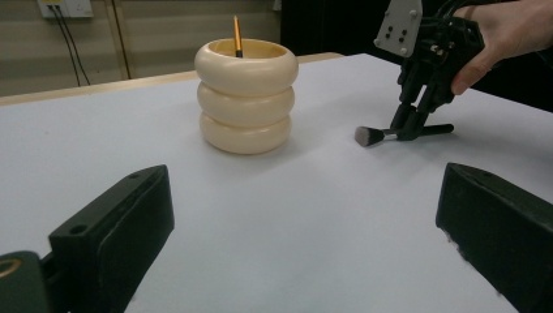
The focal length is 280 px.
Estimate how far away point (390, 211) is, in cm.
24.7
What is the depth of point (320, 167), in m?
0.294
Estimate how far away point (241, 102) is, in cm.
26.4
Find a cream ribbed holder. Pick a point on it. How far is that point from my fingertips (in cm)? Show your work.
Where the fingertips would meet: pixel (300, 175), depth ≈ 11.4 cm
Cream ribbed holder: pixel (244, 88), depth ≈ 25.3 cm
Ahead = object depth − fingertip depth = 25.3 − 11.4 = 13.9 cm
Right of the fingertips ≈ -3.8 cm
Down from the fingertips ≈ -6.9 cm
Total distance = √(ahead² + right² + down²) = √(13.9² + (-3.8)² + (-6.9)²) = 16.0 cm
